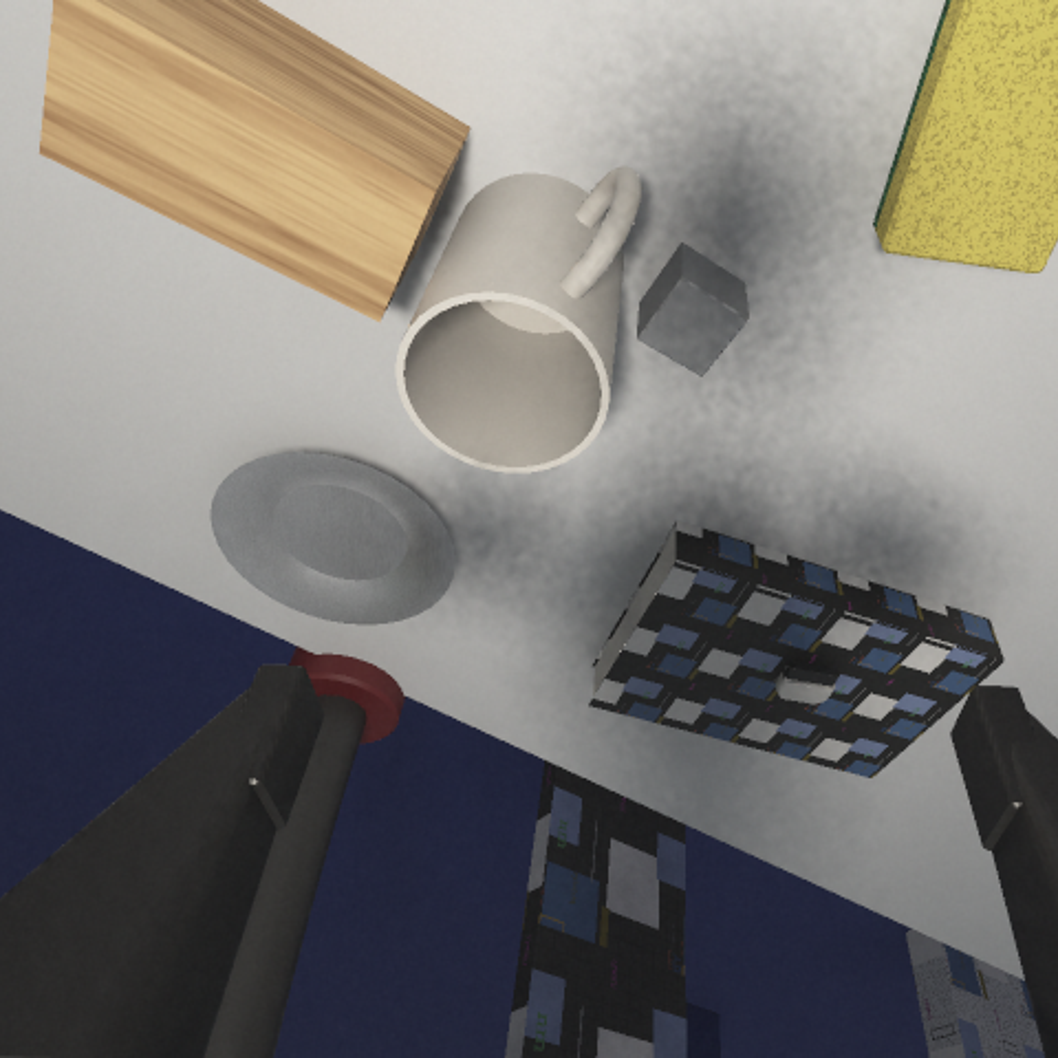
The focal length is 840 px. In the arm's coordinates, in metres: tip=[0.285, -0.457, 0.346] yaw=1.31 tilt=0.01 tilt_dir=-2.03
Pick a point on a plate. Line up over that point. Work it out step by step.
Plate: pixel (333, 538)
Going straight down, the gripper lands at: (664, 106)
Offset right in the image ≈ -0.197 m
Offset up in the image ≈ -0.255 m
Image right, in the arm's axes = (cos(yaw), sin(yaw)) = (cos(1.31), sin(1.31)) = (0.258, 0.966)
Image up, in the arm's axes = (-sin(yaw), cos(yaw)) = (-0.966, 0.258)
Move = offset right × image right + offset up × image up = -0.197 × (0.258, 0.966) + (-0.255) × (-0.966, 0.258) = (0.196, -0.256) m
Goal = tip + move = (0.285, -0.457) + (0.196, -0.256) = (0.481, -0.713) m
Distance to move = √(0.196² + (-0.256)²) = 0.322 m
Lined up already (within 0.02 m)? 0.322 ≥ 0.02, so no
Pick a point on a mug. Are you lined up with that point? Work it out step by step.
Mug: pixel (516, 355)
Going straight down, the gripper lands at: (664, 106)
Offset right in the image ≈ -0.066 m
Offset up in the image ≈ -0.105 m
Image right, in the arm's axes = (cos(yaw), sin(yaw)) = (cos(1.31), sin(1.31)) = (0.258, 0.966)
Image up, in the arm's axes = (-sin(yaw), cos(yaw)) = (-0.966, 0.258)
Move = offset right × image right + offset up × image up = -0.066 × (0.258, 0.966) + (-0.105) × (-0.966, 0.258) = (0.084, -0.091) m
Goal = tip + move = (0.285, -0.457) + (0.084, -0.091) = (0.369, -0.548) m
Distance to move = √(0.084² + (-0.091)²) = 0.124 m
Lined up (within 0.02 m)? 0.124 ≥ 0.02, so no
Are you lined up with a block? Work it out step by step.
Block: pixel (693, 309)
Going straight down, the gripper lands at: (664, 106)
Offset right in the image ≈ 0.015 m
Offset up in the image ≈ -0.073 m
Image right, in the arm's axes = (cos(yaw), sin(yaw)) = (cos(1.31), sin(1.31)) = (0.258, 0.966)
Image up, in the arm's axes = (-sin(yaw), cos(yaw)) = (-0.966, 0.258)
Move = offset right × image right + offset up × image up = 0.015 × (0.258, 0.966) + (-0.073) × (-0.966, 0.258) = (0.074, -0.004) m
Goal = tip + move = (0.285, -0.457) + (0.074, -0.004) = (0.359, -0.461) m
Distance to move = √(0.074² + (-0.004)²) = 0.074 m
Lined up (within 0.02 m)? 0.074 ≥ 0.02, so no
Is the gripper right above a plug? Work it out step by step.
Plug: pixel (807, 682)
Going straight down, the gripper lands at: (664, 106)
Offset right in the image ≈ 0.105 m
Offset up in the image ≈ -0.330 m
Image right, in the arm's axes = (cos(yaw), sin(yaw)) = (cos(1.31), sin(1.31)) = (0.258, 0.966)
Image up, in the arm's axes = (-sin(yaw), cos(yaw)) = (-0.966, 0.258)
Move = offset right × image right + offset up × image up = 0.105 × (0.258, 0.966) + (-0.330) × (-0.966, 0.258) = (0.346, 0.016) m
Goal = tip + move = (0.285, -0.457) + (0.346, 0.016) = (0.631, -0.441) m
Distance to move = √(0.346² + 0.016²) = 0.346 m
Lined up (within 0.02 m)? 0.346 ≥ 0.02, so no
